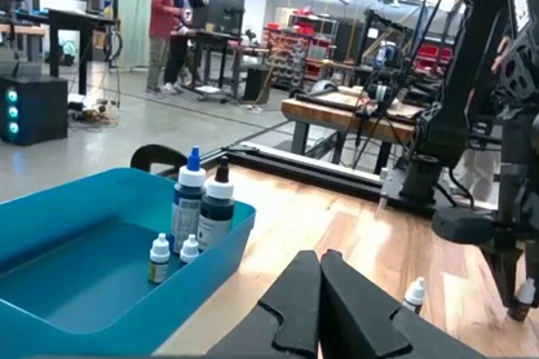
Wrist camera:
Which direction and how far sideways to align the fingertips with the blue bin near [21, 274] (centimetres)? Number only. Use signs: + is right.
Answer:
-25.2
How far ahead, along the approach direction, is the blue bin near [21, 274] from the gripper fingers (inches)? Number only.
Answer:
9.3
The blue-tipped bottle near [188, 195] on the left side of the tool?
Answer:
Yes
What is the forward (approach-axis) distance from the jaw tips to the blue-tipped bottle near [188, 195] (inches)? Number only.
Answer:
12.1
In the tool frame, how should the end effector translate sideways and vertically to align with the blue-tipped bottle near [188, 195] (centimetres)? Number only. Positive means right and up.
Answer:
[-11.1, -8.5]
